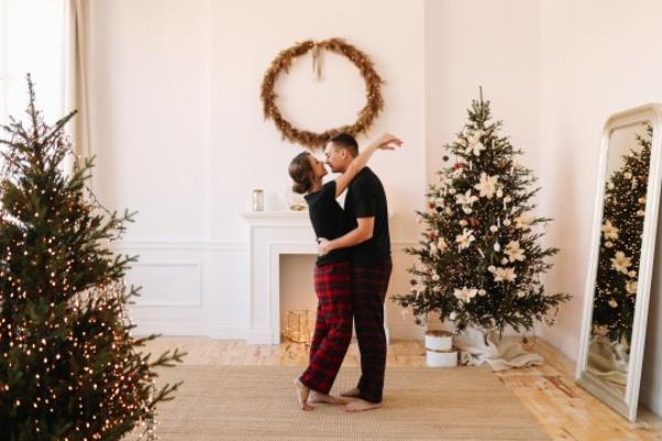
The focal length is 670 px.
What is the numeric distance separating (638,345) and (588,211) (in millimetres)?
1350

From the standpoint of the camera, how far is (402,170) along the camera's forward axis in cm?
561

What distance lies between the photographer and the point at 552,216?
17.5 ft

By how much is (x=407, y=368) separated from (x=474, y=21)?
3031 mm

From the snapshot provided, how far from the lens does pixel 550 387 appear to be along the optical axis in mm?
4125

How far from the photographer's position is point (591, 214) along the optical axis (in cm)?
453

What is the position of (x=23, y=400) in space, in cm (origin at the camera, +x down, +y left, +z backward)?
(50, 86, -186)

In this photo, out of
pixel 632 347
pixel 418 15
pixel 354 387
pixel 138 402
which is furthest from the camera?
pixel 418 15

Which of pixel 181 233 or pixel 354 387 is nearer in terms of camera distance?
pixel 354 387

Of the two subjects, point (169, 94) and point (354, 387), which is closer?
point (354, 387)

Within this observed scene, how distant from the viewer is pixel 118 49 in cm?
583

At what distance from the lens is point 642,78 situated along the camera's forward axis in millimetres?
3797

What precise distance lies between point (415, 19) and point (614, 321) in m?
3.01

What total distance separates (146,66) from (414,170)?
8.22ft

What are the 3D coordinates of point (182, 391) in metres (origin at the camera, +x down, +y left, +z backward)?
(1.04, 0.90, -4.04)

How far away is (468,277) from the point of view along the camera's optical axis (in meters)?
4.59

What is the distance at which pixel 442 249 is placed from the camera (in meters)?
4.60

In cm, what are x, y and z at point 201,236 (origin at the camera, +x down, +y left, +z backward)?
(14, 114, -586)

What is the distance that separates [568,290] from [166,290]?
334cm

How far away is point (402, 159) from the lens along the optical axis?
18.4ft

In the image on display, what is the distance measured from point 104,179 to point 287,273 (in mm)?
1812

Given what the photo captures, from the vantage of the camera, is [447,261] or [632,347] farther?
[447,261]

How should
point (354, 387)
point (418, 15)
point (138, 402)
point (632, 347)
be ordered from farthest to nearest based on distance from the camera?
point (418, 15) > point (354, 387) > point (632, 347) > point (138, 402)
